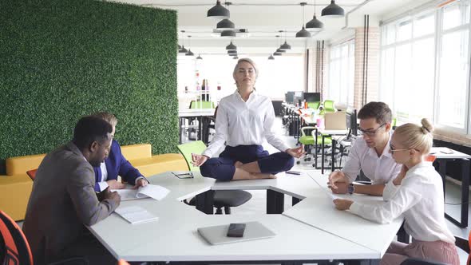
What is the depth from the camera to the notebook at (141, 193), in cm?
271.8
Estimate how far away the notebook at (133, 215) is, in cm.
227.7
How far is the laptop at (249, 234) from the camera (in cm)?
196.9
